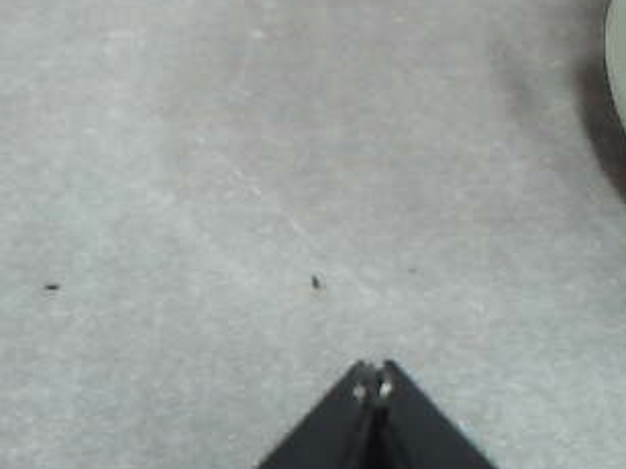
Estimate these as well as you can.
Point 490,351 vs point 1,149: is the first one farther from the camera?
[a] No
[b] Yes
[a] No

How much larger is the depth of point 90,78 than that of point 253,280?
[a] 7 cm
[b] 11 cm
[a] 7 cm

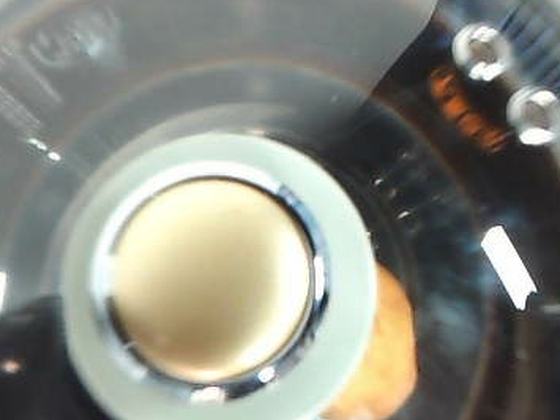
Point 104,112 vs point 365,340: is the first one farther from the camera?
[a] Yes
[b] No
[a] Yes

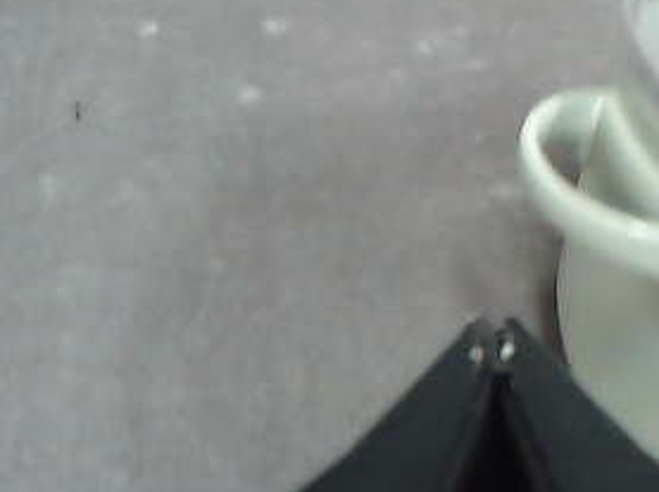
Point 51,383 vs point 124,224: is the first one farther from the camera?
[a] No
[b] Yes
[a] No

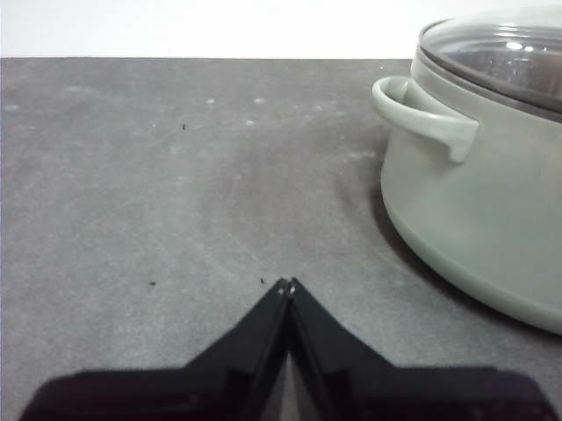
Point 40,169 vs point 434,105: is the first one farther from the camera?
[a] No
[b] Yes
[b] Yes

